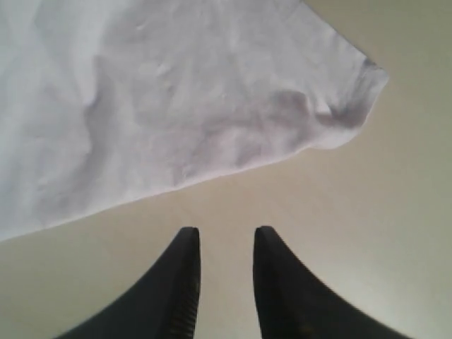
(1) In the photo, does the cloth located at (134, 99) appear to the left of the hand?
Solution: Yep
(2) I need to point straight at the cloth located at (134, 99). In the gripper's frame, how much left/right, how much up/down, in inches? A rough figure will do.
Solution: Shift 2 inches to the left and 1 inch up.
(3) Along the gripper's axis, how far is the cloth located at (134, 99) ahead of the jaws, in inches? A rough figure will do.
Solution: 5 inches or so.
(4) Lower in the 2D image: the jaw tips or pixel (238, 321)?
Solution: In the 2D image, pixel (238, 321) appears lower than the jaw tips.
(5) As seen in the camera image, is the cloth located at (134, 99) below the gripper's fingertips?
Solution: Nope.
